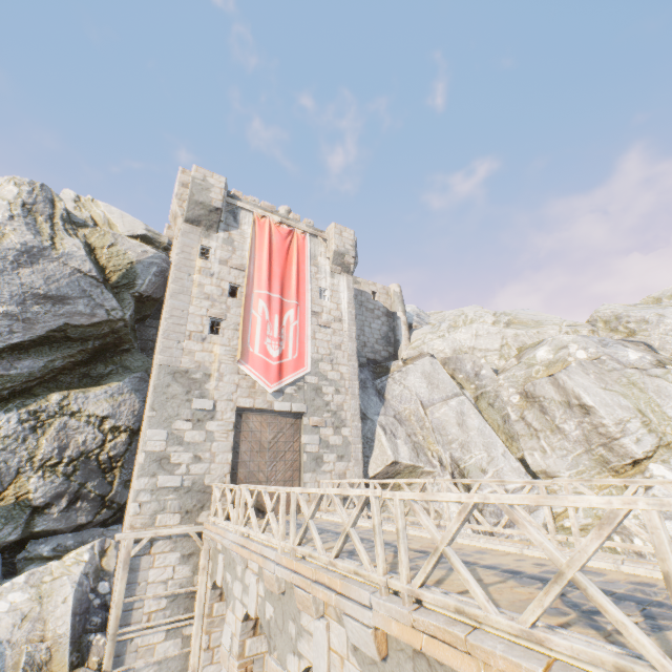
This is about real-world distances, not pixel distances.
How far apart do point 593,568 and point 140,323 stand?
16.8m

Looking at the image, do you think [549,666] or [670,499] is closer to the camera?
[670,499]

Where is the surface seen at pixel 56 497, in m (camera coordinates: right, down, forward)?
(-8.72, 5.02, 10.47)

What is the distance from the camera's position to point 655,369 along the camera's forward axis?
663 inches

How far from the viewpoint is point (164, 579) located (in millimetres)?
10320

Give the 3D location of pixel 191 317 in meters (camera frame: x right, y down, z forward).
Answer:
(-5.79, -0.74, 13.47)

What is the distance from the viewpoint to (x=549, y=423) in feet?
58.4

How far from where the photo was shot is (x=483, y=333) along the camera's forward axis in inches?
900

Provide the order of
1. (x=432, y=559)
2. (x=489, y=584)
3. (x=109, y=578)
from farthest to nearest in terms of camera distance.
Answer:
(x=109, y=578) > (x=489, y=584) > (x=432, y=559)

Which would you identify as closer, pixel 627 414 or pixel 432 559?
pixel 432 559

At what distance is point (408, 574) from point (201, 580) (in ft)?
32.2

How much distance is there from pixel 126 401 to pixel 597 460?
20.6 meters

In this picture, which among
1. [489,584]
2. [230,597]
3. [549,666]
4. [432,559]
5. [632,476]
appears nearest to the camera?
[549,666]

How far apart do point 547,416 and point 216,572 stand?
17143 mm

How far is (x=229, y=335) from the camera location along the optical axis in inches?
554

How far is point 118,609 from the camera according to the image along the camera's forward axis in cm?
941

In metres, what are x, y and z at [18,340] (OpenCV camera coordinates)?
(-10.04, 0.15, 10.62)

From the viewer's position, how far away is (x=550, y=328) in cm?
2306

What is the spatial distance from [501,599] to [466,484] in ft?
43.7

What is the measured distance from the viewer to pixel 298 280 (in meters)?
16.9

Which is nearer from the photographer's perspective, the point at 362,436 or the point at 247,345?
the point at 247,345

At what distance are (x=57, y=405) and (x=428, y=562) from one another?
41.4 feet

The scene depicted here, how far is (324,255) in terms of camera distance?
18.6 metres
